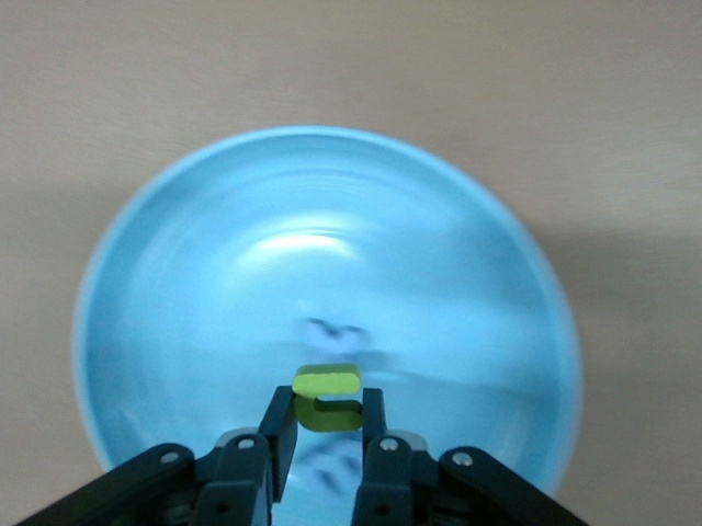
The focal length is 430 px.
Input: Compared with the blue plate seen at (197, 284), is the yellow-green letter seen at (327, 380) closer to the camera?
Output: yes
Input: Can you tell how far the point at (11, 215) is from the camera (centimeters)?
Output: It's roughly 20.2 cm from the lens.
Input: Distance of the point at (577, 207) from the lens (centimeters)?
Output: That's 17.2 cm.
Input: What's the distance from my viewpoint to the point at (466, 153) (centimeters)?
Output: Depth: 17.4 cm.
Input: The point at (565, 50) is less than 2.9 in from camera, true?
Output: no
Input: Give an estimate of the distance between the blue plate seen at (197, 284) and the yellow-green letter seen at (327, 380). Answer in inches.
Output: The distance is about 3.1 in.
